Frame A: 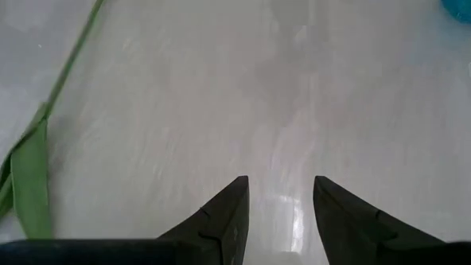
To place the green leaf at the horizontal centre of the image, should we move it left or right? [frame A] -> Right.
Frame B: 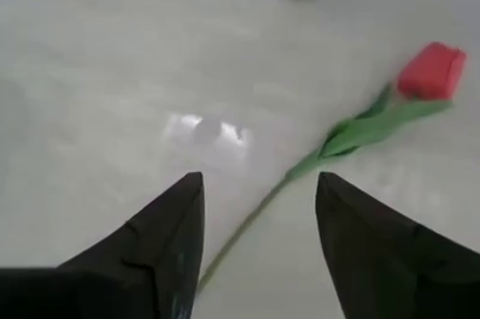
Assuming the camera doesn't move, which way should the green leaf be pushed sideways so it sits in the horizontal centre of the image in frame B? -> Left.
